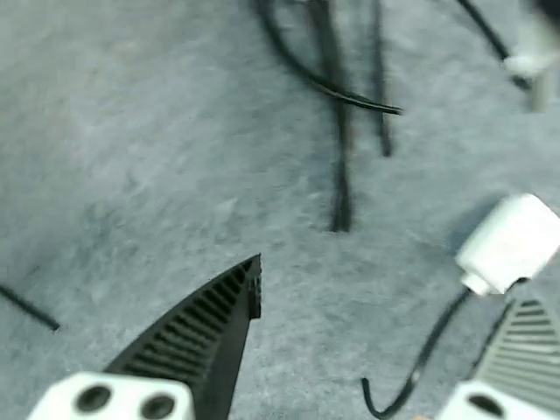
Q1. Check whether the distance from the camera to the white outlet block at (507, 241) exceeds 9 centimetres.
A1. yes

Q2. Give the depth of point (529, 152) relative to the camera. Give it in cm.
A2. 21.1 centimetres

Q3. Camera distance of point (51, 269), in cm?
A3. 26.1 centimetres

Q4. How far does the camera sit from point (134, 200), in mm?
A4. 246 millimetres

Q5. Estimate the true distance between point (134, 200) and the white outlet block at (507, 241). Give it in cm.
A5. 21.0 centimetres

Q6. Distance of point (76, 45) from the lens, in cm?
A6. 24.0 centimetres

